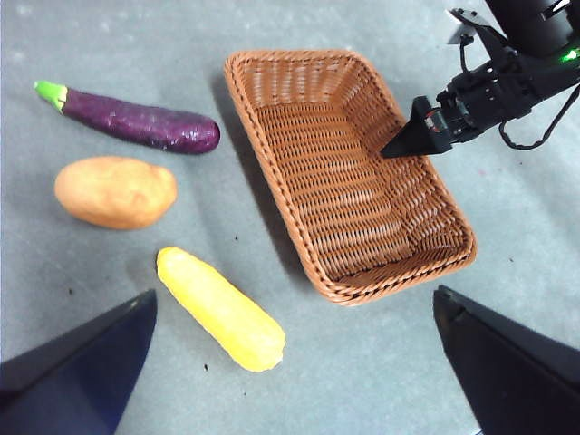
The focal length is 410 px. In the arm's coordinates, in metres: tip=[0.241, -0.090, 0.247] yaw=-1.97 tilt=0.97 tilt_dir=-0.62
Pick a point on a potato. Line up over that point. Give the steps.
Potato: at (116, 189)
Spot straight below the gripper: (205, 412)
Error right in the picture: about -0.094 m
Error up in the picture: about 0.149 m
Picture right, in the arm's axes = (cos(yaw), sin(yaw)) = (cos(-1.97), sin(-1.97)) = (-0.389, -0.921)
Picture up, in the arm's axes = (-sin(yaw), cos(yaw)) = (0.921, -0.389)
Move = error right * picture right + error up * picture up = -0.094 * (-0.389, -0.921) + 0.149 * (0.921, -0.389) = (0.174, 0.029) m
Goal = tip + move = (0.241, -0.090) + (0.174, 0.029) = (0.415, -0.061) m
Distance to move = sqrt(0.174^2 + 0.029^2) = 0.176 m
Lined up before the move (within 0.02 m)? 0.176 >= 0.02, so no
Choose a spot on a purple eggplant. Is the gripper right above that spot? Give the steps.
Purple eggplant: at (144, 121)
Spot straight below the gripper: (205, 412)
Error right in the picture: about -0.090 m
Error up in the picture: about 0.245 m
Picture right, in the arm's axes = (cos(yaw), sin(yaw)) = (cos(-1.97), sin(-1.97)) = (-0.389, -0.921)
Picture up, in the arm's axes = (-sin(yaw), cos(yaw)) = (0.921, -0.389)
Move = error right * picture right + error up * picture up = -0.090 * (-0.389, -0.921) + 0.245 * (0.921, -0.389) = (0.261, -0.012) m
Goal = tip + move = (0.241, -0.090) + (0.261, -0.012) = (0.502, -0.102) m
Distance to move = sqrt(0.261^2 + (-0.012)^2) = 0.261 m
Lined up (within 0.02 m)? 0.261 >= 0.02, so no
